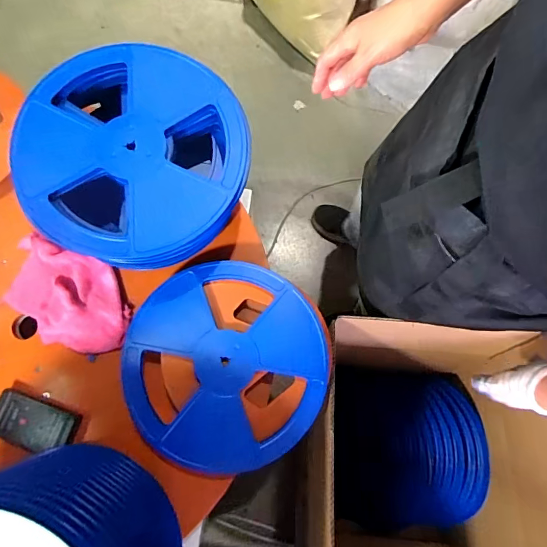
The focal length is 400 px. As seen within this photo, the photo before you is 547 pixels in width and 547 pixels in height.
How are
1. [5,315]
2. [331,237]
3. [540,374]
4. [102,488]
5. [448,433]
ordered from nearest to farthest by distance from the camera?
[540,374] < [102,488] < [5,315] < [448,433] < [331,237]

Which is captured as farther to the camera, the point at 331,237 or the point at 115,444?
the point at 331,237

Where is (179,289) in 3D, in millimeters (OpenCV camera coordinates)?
(-157, 26, 664)

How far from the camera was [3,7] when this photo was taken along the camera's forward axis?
1282 millimetres

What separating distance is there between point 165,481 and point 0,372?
0.330 m

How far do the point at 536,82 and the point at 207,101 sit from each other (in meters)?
0.456

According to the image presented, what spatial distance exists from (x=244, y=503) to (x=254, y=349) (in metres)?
0.674

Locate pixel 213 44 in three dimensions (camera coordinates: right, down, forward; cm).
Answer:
(-20.4, -77.7, 133.2)

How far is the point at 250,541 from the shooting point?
3.439ft

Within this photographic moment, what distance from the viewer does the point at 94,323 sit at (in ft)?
2.179

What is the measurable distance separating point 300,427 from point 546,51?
1.791 ft

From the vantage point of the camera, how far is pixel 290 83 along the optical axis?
1317 millimetres

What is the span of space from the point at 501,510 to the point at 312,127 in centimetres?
122.9

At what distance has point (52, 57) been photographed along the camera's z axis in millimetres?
1272

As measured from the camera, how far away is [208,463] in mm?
603

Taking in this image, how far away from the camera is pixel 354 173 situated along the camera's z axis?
49.54 inches

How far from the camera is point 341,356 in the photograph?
1.029m

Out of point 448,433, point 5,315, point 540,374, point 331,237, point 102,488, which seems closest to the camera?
point 540,374

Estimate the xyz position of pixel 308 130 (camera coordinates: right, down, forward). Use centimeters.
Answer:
(11.5, -46.5, 129.9)

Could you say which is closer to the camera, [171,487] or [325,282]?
[171,487]

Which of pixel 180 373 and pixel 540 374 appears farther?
pixel 180 373

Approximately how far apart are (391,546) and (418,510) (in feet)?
0.863

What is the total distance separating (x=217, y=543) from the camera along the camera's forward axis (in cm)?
103.9
